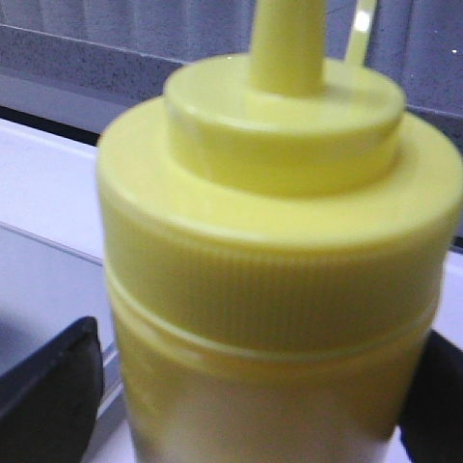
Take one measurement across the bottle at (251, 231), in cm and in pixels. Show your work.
True size ≈ 6.0 cm
Edge pixels: (104, 231), (454, 231)
Size in pixels = 454 − 104 = 350 px
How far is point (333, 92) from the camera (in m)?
0.072
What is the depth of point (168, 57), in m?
0.356
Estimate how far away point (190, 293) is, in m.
0.063
